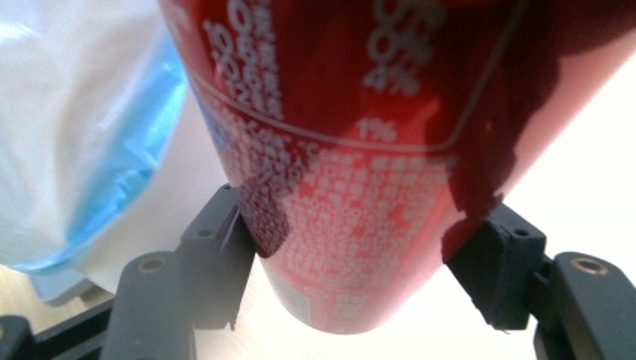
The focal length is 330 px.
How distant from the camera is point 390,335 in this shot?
0.199 meters

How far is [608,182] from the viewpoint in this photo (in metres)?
0.247

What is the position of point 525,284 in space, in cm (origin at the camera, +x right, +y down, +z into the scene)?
(4.5, 2.3, 7.0)

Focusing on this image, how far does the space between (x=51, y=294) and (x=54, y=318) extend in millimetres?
18

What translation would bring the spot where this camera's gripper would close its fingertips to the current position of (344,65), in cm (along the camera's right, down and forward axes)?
(-0.6, -1.9, -7.7)

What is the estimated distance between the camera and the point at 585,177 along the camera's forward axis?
9.95 inches

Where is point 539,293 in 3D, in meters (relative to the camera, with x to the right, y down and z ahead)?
(0.046, 0.024, 0.067)

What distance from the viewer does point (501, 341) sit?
0.186 m

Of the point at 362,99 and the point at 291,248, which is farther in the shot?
the point at 291,248

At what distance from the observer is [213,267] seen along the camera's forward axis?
0.069 metres

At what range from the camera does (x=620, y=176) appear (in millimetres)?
248

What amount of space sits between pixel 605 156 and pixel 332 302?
30.2cm

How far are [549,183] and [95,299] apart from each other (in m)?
0.368

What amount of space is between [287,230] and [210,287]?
2.5cm

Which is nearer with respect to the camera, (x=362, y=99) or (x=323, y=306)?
(x=362, y=99)

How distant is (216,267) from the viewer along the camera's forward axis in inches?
2.74

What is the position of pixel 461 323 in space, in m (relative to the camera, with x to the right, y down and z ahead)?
(0.087, 0.087, 0.196)

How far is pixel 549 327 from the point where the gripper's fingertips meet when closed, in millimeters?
65

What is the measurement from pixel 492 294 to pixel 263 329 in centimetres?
17.7

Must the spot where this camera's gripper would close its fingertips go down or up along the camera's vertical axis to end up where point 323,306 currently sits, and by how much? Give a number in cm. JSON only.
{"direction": "down", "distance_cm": 2.4}

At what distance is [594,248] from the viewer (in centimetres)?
21.4

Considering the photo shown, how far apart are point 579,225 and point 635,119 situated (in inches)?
5.67

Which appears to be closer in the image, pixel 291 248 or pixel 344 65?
pixel 344 65

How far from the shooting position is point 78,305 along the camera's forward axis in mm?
251
